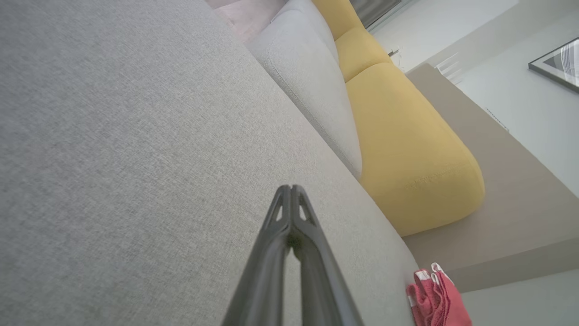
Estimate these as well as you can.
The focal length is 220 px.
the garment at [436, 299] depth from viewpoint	16.3 inches
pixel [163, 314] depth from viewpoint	5.4 inches
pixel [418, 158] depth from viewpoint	30.5 inches
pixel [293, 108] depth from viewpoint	17.2 inches
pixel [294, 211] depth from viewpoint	3.4 inches
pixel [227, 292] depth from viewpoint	6.7 inches
